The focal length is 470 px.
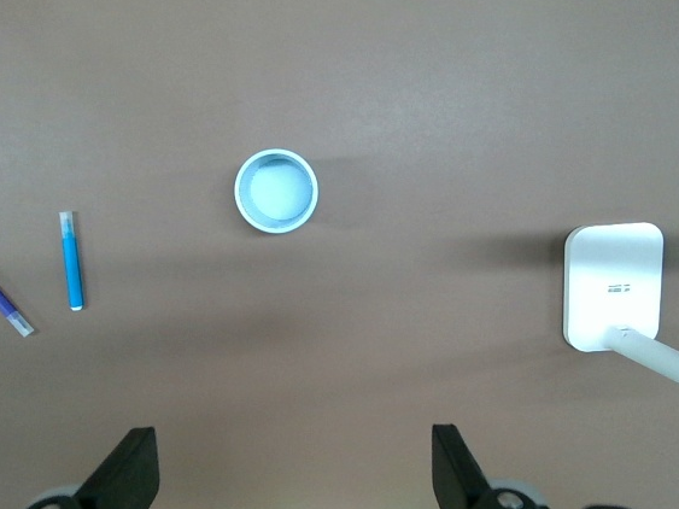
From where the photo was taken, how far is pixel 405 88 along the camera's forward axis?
580 mm

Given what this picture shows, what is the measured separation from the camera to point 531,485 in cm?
67.4

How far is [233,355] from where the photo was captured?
0.633 meters

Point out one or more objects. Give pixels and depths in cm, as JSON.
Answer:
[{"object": "blue cup", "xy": [276, 189], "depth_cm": 58.8}]

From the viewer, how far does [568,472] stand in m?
0.672

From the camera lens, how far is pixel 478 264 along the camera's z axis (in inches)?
24.34

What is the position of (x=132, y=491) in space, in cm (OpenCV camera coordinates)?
(-5.8, 6.6, 12.7)

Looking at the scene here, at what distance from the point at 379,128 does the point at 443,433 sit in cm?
49.4

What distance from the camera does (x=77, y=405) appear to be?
641 millimetres

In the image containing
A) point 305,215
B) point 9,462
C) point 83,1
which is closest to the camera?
point 305,215

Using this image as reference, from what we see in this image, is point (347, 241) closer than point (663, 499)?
Yes

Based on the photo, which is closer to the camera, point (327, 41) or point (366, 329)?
point (327, 41)

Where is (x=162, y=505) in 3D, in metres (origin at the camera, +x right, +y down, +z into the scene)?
(-0.262, 0.372, 0.670)

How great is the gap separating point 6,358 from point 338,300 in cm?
46.8

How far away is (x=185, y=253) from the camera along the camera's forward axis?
60.8cm

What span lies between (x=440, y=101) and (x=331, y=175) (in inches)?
6.41

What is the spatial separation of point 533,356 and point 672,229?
241 millimetres

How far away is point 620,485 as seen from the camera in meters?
0.677
